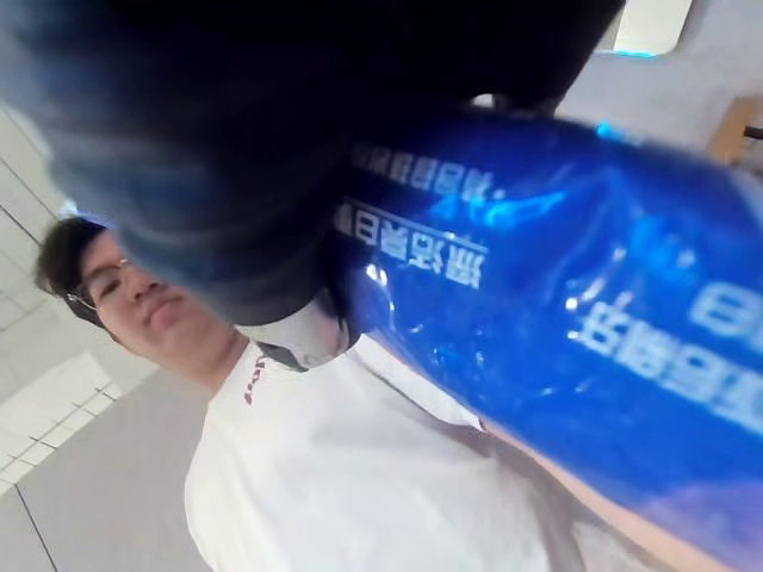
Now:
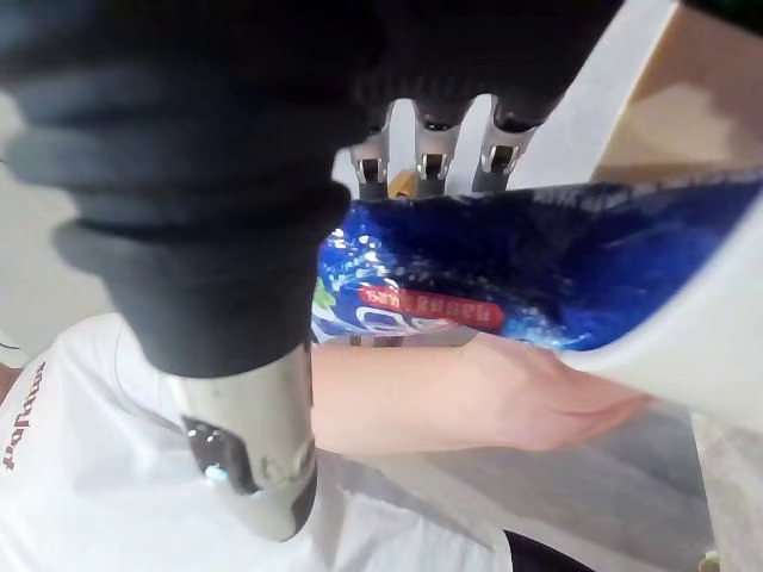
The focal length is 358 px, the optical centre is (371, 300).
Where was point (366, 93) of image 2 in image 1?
on the gripper
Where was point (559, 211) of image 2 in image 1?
moved
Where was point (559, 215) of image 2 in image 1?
moved
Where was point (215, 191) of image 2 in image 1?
on the gripper
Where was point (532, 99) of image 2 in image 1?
on the gripper
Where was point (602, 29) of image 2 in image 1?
on the gripper
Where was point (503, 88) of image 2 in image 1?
on the gripper
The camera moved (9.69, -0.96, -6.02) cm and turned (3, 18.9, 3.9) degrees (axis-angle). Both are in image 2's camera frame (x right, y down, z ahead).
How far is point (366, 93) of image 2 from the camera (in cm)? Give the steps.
Same point in image 1: it moves with the camera, so can't triangulate
Estimated depth ≈ 5.7 cm
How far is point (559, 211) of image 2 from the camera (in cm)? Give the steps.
Same point in image 1: it moved, so can't triangulate
Estimated depth ≈ 9.5 cm
